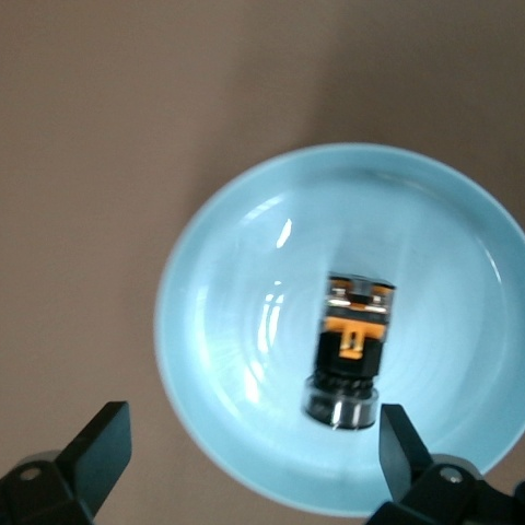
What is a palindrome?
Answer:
A palindrome is a word or phrase that reads the same forwards and backwards.
Relative to where the hand is now, is the switch at pixel (352, 349) left or right?
Answer:
right
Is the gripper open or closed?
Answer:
Open
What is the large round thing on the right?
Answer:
A light blue bowl or plate
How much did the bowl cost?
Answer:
Can't tell from the photo
Along the approach axis, how far is the switch at pixel (352, 349) ahead of the jaws, in centimeters? A rough figure will do. Digits only.
Answer:
2
